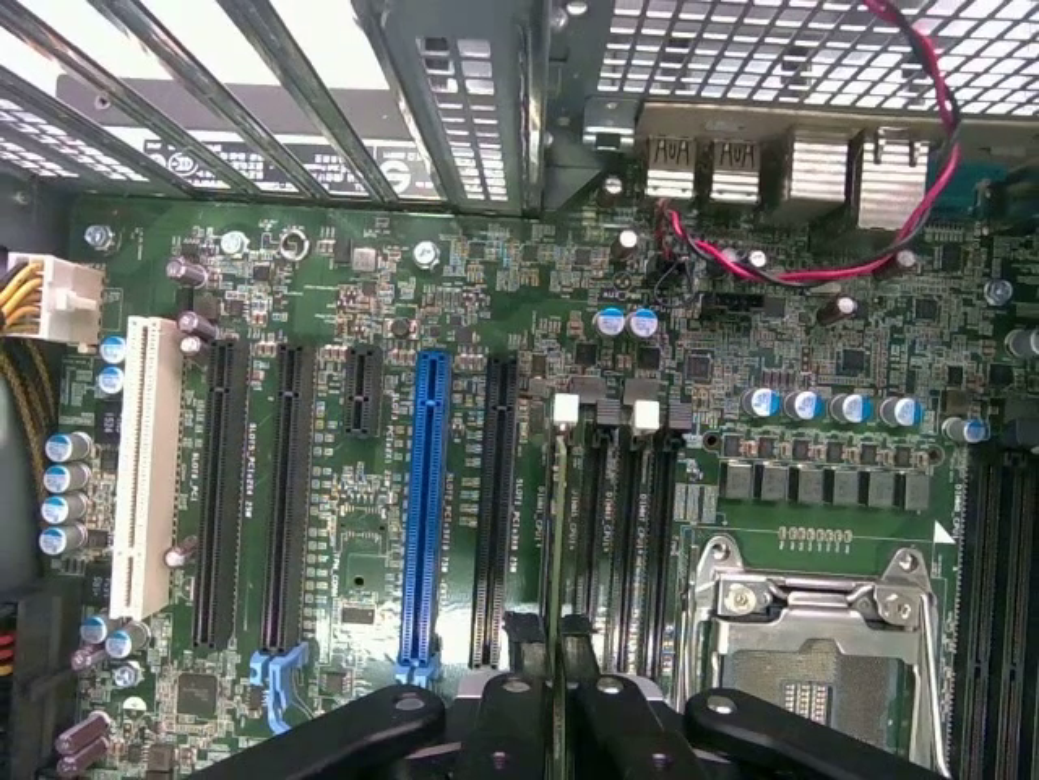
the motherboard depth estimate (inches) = 7.6
